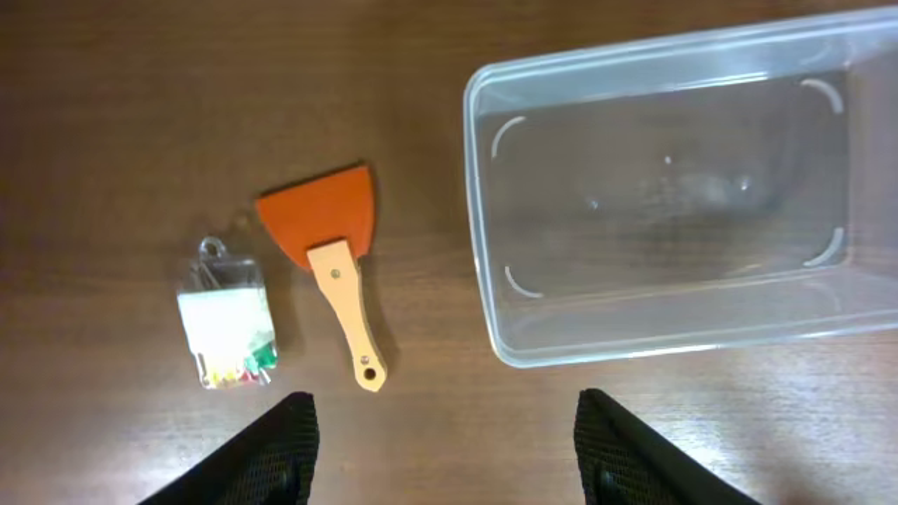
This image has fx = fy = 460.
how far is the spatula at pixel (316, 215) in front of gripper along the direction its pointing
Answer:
27 centimetres along the approach axis.
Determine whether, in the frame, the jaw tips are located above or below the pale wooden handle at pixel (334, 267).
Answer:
In the frame, the jaw tips are below the pale wooden handle at pixel (334, 267).
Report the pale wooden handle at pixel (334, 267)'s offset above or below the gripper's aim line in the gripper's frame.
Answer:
You'd move 10 centimetres down.
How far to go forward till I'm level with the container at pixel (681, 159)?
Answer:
29 centimetres along the approach axis.
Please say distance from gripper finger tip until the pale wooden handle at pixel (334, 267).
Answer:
Something like 29 centimetres.
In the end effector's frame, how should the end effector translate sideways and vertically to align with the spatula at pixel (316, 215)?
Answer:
Move the gripper 11 centimetres left and 6 centimetres down.
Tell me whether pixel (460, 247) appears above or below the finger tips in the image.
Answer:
In the image, pixel (460, 247) is above the finger tips.
